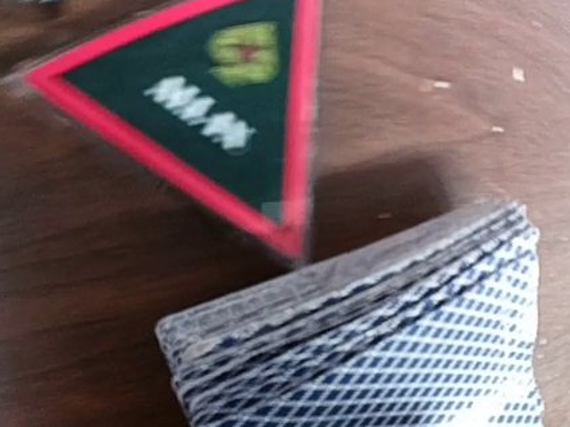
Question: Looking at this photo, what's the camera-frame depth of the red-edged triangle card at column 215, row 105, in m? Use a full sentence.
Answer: Relative to the camera, the red-edged triangle card at column 215, row 105 sits at a depth of 0.080 m.

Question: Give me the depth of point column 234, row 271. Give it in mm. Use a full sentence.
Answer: The camera sees point column 234, row 271 at a depth of 94 mm.

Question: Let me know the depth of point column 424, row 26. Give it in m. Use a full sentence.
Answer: Point column 424, row 26 lies at roughly 0.108 m from the camera.

